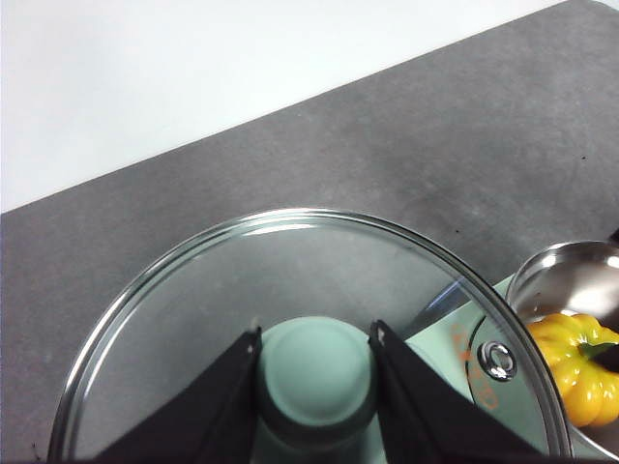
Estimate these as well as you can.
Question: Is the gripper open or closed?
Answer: Closed around a round knob

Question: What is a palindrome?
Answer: It is a word or phrase that reads the same forwards and backwards.

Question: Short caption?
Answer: Gripper holding a clear lid by its green knob

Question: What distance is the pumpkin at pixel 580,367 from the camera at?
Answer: ~30.2 cm

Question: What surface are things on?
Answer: They are on a dark grey surface with a white area beyond its edge.

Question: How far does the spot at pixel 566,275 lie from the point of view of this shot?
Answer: ~32.8 cm

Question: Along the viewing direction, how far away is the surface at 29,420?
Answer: ~37.8 cm

